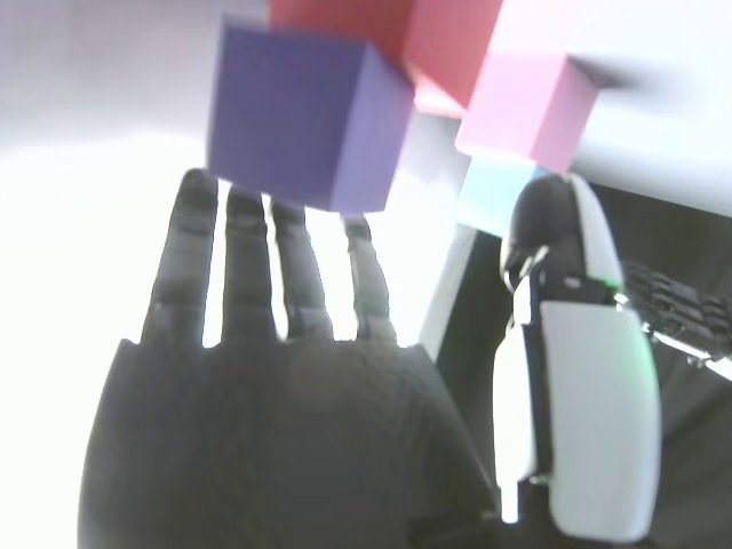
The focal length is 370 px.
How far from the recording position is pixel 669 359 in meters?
0.53

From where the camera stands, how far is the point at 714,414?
1.645 feet

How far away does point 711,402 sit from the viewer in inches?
19.75
